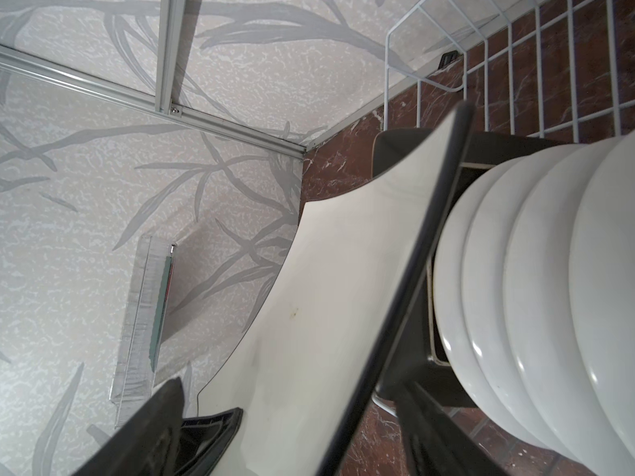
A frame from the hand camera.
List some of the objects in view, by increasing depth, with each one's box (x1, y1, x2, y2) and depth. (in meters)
white plate: [462, 145, 582, 459]; 0.172 m
white plate: [433, 158, 545, 447]; 0.184 m

